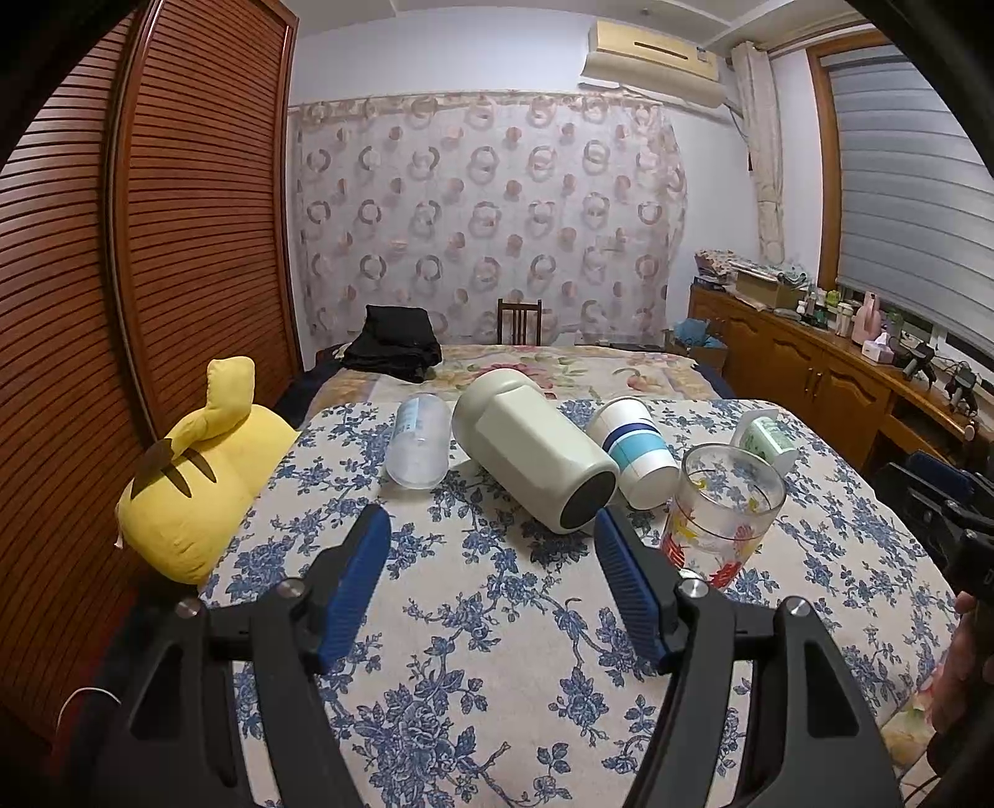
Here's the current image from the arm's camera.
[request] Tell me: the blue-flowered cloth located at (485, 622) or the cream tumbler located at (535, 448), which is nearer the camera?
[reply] The blue-flowered cloth
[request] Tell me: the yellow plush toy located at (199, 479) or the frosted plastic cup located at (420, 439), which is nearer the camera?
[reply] The frosted plastic cup
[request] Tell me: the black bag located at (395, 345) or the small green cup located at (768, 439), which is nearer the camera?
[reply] The small green cup
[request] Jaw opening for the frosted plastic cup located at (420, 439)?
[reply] Approximately 5.2 cm
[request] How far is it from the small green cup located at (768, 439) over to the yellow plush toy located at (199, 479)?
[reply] Approximately 75.5 cm
